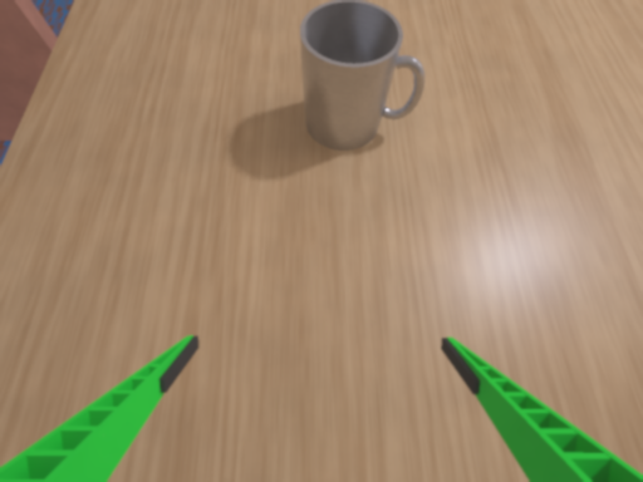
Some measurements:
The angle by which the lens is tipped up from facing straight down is 25°.
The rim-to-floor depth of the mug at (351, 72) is 97 millimetres.
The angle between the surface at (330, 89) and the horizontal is 89°.
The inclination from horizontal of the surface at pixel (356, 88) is 89°.
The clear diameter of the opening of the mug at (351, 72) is 80 millimetres.
